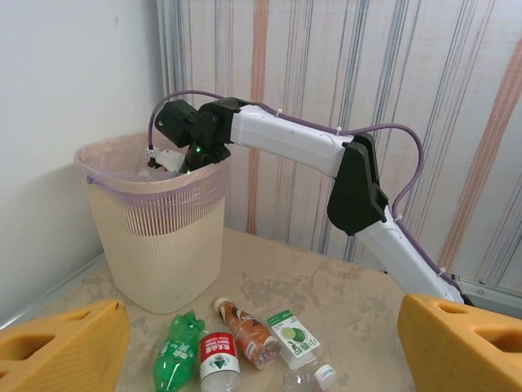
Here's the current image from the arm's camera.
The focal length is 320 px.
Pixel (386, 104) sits 0.699 metres from the camera.
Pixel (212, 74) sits 0.836 metres from the camera.
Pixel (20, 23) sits 0.572 metres from the camera.
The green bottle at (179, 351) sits 0.495 metres from the camera.
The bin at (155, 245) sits 0.546 metres from the camera.
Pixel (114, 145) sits 0.653 metres from the camera.
